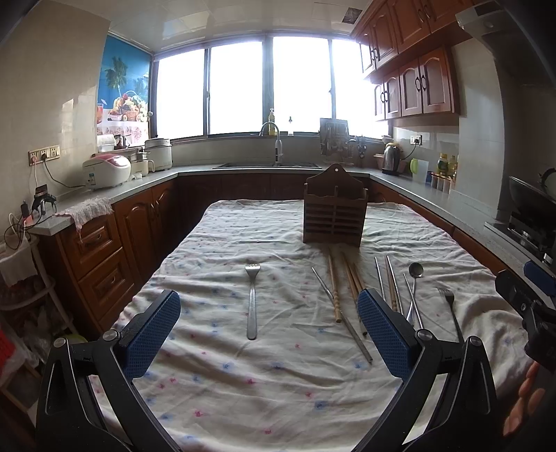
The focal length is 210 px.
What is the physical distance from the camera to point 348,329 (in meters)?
0.254

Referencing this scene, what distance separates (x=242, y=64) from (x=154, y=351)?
2.484m

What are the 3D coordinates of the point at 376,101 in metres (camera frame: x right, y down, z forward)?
(1.042, -1.210, 1.601)

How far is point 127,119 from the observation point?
1591 millimetres

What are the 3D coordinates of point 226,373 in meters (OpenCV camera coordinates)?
(-0.045, 0.162, 0.196)

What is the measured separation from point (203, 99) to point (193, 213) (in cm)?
130.3

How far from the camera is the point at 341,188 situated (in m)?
0.501

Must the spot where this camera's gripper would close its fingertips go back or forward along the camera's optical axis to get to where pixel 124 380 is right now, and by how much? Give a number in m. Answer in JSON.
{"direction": "back", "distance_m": 0.090}

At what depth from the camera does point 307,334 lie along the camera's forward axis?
10.03 inches

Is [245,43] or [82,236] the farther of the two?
[245,43]

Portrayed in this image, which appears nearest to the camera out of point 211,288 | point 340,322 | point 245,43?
point 340,322

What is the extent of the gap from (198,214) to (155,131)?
4.389 ft

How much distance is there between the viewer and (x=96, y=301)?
0.719 meters

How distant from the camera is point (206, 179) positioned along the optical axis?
1.508 meters

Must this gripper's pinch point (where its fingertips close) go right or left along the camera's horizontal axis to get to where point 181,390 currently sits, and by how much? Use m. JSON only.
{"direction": "left", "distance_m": 0.092}

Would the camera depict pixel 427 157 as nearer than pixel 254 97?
Yes

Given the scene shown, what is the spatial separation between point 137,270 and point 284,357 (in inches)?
45.34

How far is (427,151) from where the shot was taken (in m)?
1.293

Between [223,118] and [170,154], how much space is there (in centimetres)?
70.8

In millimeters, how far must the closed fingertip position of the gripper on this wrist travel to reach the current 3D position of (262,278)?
250

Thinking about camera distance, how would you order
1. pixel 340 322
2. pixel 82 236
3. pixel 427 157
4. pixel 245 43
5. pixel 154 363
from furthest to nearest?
pixel 245 43 > pixel 427 157 > pixel 82 236 > pixel 340 322 > pixel 154 363

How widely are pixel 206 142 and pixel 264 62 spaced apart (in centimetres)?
106.6

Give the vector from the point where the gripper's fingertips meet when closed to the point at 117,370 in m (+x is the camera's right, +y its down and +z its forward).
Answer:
(-0.047, 0.010, -0.087)

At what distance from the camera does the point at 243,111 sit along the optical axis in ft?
6.525

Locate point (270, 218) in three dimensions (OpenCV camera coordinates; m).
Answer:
(0.008, -0.030, 0.658)

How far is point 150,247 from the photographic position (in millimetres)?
1208

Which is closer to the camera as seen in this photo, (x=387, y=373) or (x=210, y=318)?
(x=387, y=373)
